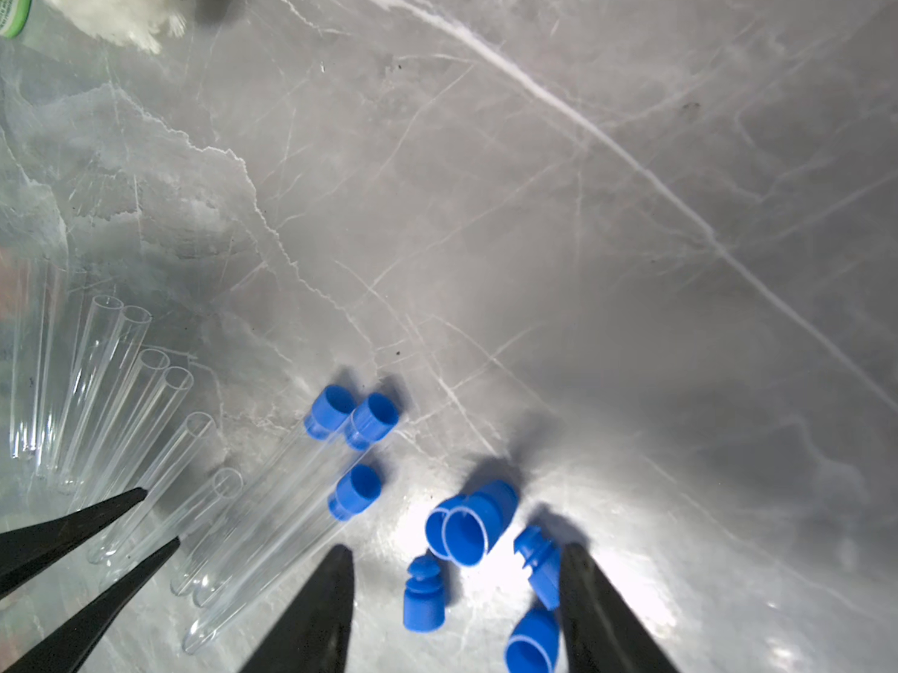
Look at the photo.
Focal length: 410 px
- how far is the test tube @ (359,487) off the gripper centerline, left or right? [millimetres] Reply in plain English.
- My estimate is 35 mm to the left.
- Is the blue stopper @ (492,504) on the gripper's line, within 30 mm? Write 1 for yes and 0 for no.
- 1
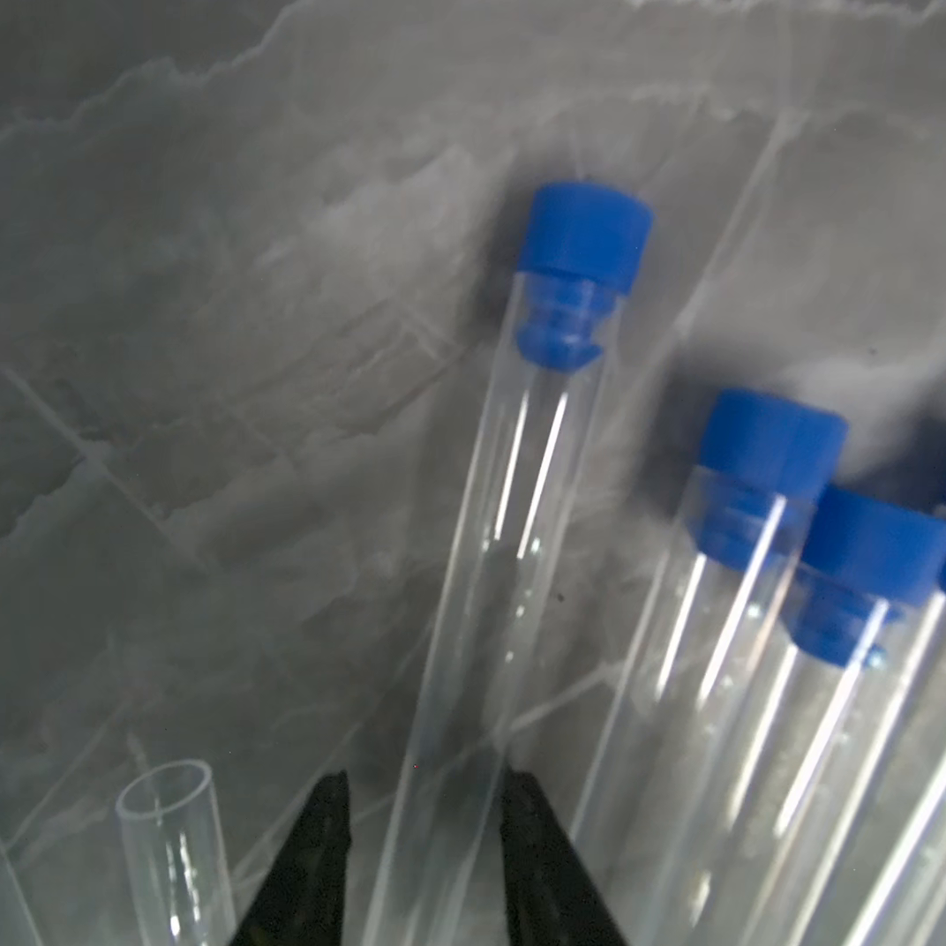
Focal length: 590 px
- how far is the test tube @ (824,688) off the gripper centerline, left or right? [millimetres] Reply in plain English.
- My estimate is 55 mm to the right.
